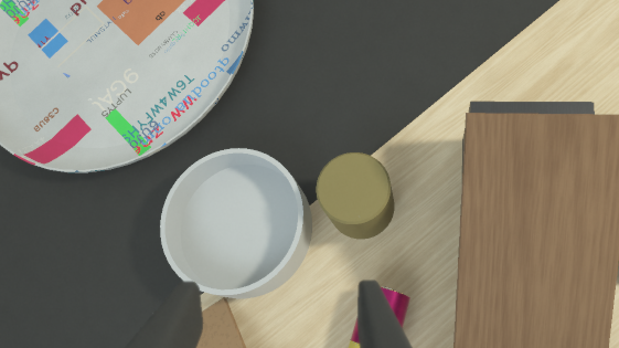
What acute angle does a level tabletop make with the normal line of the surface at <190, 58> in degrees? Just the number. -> 90
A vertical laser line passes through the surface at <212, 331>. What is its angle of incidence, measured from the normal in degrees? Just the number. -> 17
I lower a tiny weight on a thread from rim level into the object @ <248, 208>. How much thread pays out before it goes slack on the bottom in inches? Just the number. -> 0.9
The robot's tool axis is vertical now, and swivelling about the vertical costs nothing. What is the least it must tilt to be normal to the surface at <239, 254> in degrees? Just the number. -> 0
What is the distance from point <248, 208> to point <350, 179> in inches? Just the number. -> 3.2
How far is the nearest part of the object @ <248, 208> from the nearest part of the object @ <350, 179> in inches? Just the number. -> 0.4
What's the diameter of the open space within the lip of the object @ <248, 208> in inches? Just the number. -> 3.3
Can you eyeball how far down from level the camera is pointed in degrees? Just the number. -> 68
